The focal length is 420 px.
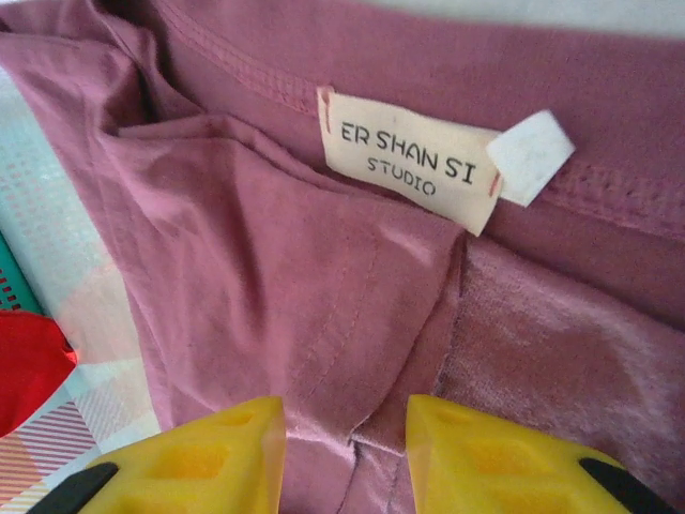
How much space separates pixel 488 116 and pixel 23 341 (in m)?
0.496

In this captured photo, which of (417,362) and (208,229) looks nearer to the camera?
(417,362)

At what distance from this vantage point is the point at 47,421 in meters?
0.655

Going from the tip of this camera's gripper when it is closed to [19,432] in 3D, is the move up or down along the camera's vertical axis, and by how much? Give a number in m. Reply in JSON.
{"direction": "down", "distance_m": 0.228}

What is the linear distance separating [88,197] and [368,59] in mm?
124

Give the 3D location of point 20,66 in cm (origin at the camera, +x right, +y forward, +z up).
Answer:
(-10.1, 13.3, 6.1)

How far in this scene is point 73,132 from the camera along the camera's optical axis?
0.457 feet

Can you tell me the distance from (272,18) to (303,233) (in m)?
0.048

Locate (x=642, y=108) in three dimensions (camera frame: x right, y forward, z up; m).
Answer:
(0.040, 0.055, 0.020)

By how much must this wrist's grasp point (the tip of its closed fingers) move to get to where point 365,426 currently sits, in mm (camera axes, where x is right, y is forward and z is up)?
(5, 8, -5)

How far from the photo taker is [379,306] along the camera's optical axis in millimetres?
93

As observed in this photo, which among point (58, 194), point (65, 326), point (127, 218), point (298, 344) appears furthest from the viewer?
point (65, 326)

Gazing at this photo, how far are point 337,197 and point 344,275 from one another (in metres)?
0.018

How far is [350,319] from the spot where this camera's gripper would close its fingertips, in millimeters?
22

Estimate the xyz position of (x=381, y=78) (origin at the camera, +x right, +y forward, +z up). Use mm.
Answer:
(8, 79, 34)

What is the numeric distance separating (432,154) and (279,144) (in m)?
0.043

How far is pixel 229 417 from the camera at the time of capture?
7.9cm

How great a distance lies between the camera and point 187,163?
10.7 cm

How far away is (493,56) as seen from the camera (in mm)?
65

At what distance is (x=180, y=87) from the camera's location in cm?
12.5

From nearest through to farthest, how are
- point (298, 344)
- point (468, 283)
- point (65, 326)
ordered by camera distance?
point (468, 283)
point (298, 344)
point (65, 326)

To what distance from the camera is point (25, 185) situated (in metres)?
0.307

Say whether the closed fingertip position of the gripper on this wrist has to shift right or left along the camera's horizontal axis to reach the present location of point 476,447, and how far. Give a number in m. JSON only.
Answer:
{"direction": "right", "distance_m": 0.022}

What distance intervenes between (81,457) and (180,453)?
2.546 ft

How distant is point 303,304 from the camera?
0.360 ft

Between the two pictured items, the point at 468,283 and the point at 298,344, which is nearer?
the point at 468,283

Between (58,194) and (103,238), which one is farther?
(58,194)
